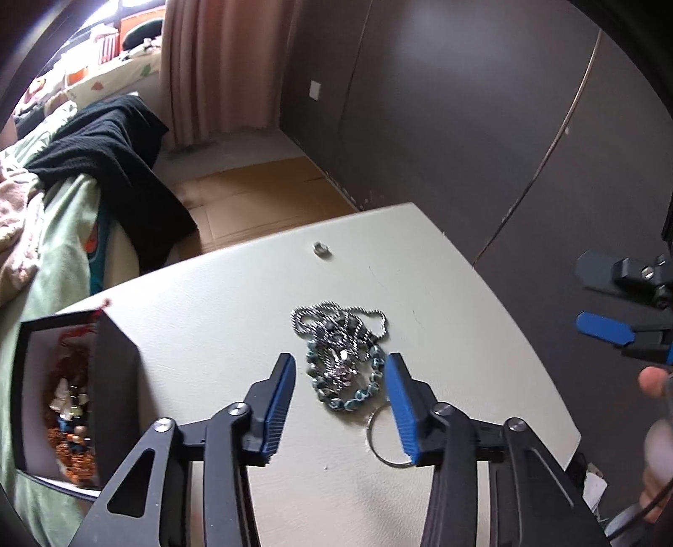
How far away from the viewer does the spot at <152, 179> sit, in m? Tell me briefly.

In this image, the depth of the spot at <152, 179> is roughly 0.511 m.

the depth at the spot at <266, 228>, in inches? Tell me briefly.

Along the camera's viewing axis, the spot at <266, 228> is 33.8 in out.

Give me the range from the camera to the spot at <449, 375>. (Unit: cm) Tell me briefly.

The range from the camera to the spot at <449, 375> is 18.9 cm.

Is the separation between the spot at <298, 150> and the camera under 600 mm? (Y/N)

N.

